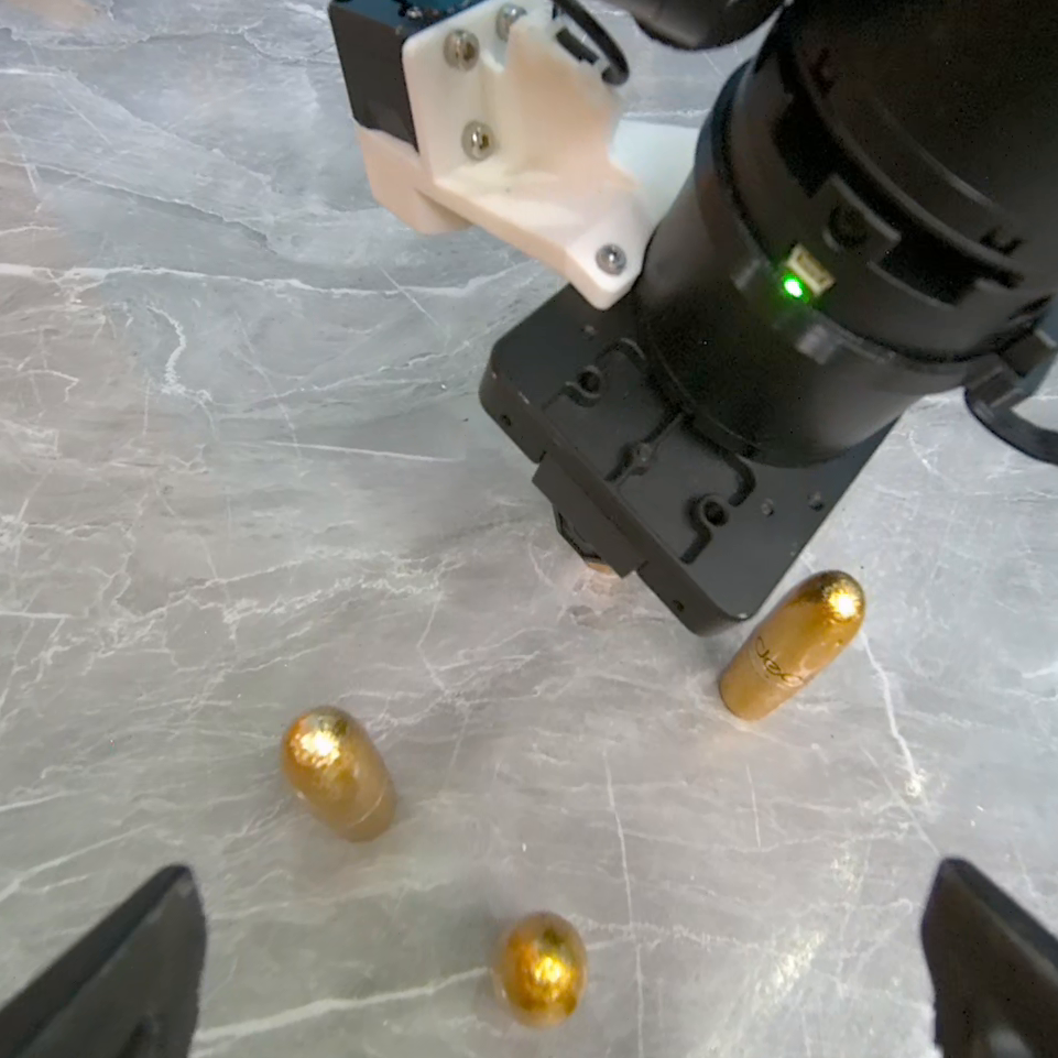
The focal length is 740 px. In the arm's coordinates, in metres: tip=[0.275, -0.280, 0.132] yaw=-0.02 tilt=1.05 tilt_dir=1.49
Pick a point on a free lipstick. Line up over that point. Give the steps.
Free lipstick: pixel (541, 967)
Where the gripper would land: (541, 928)
Error right in the image ≈ -0.001 m
Error up in the image ≈ -0.005 m
Image right, in the arm's axes = (cos(yaw), sin(yaw)) = (cos(-0.02), sin(-0.02)) = (1.000, -0.020)
Image up, in the arm's axes = (-sin(yaw), cos(yaw)) = (0.020, 1.000)
Move = error right * image right + error up * image up = -0.001 * (1.000, -0.020) + (-0.005) * (0.020, 1.000) = (-0.001, -0.005) m
Target = tip + move = (0.275, -0.280) + (-0.001, -0.005) = (0.274, -0.285) m
Length of the move = sqrt((-0.001)^2 + (-0.005)^2) = 0.005 m
Already lined up (within 0.02 m)? 0.005 < 0.02, so yes
